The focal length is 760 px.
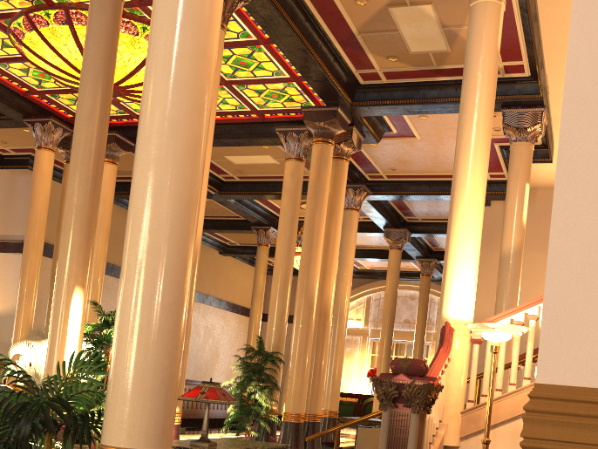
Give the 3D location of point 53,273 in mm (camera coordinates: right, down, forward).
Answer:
(-4802, 983, 15207)

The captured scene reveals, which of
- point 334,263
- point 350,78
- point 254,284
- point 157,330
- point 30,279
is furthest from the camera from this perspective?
point 254,284

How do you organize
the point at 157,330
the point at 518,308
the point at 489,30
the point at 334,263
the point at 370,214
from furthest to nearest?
1. the point at 370,214
2. the point at 334,263
3. the point at 489,30
4. the point at 518,308
5. the point at 157,330

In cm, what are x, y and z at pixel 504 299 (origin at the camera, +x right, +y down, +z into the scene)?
(314, 113, 1140)

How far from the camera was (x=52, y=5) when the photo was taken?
434 inches

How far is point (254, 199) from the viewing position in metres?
19.2

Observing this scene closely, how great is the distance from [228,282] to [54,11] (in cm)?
1791

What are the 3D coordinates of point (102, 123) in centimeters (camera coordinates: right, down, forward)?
(-211, -105, 856)

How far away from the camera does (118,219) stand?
22.0 metres

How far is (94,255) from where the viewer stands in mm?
14957

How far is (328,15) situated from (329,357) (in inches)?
315

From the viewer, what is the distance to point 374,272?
29.2m

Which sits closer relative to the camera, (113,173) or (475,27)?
(475,27)

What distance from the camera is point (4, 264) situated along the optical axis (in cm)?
1927

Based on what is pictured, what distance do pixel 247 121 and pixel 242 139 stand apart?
1.40 ft

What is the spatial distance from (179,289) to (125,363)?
44 cm

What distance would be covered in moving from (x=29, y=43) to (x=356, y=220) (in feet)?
25.4

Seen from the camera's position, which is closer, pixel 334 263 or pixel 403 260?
pixel 334 263

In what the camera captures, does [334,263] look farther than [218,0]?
Yes

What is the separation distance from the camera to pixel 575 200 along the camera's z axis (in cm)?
176

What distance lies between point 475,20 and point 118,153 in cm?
915

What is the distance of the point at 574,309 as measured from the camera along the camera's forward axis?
1.70m

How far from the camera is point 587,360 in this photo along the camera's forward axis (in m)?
1.66
